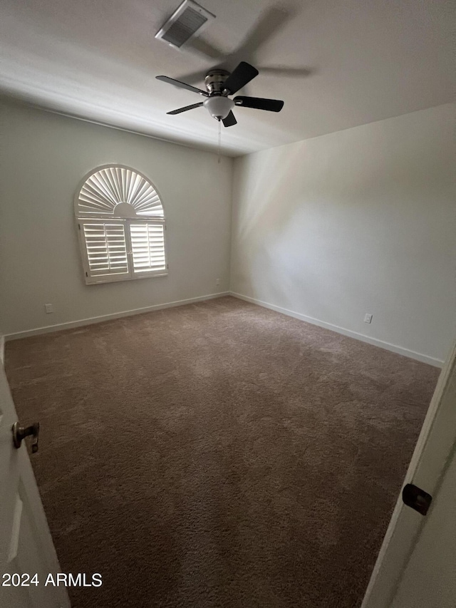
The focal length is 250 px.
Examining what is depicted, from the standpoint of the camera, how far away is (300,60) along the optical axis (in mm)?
1782

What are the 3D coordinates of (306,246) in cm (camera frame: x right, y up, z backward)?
(120, 88, -377)

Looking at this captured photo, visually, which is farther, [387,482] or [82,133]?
[82,133]

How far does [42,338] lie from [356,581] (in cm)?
363

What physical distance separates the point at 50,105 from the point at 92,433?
335cm

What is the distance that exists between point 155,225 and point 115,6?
257cm

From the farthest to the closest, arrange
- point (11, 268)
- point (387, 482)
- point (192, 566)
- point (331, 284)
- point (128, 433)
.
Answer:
point (331, 284) → point (11, 268) → point (128, 433) → point (387, 482) → point (192, 566)

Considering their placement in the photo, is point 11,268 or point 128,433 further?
point 11,268

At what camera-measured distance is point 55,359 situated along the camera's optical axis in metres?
2.67

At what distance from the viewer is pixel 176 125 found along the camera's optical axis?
3.07 m

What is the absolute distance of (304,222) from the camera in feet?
12.2

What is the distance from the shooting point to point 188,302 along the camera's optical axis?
464 centimetres

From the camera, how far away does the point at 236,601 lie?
1.01 m

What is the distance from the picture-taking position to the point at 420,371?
2.69m

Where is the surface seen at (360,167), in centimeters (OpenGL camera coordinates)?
(165, 170, -304)

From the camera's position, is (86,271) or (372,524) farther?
(86,271)

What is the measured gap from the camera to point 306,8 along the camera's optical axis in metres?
1.37

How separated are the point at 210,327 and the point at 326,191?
2509 mm

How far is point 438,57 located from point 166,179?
10.7 ft

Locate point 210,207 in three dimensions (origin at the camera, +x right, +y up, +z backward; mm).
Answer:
(-318, 1765, -4477)

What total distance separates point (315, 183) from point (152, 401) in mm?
3468

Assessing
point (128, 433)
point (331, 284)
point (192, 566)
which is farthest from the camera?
point (331, 284)

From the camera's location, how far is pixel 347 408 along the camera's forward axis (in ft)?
6.96
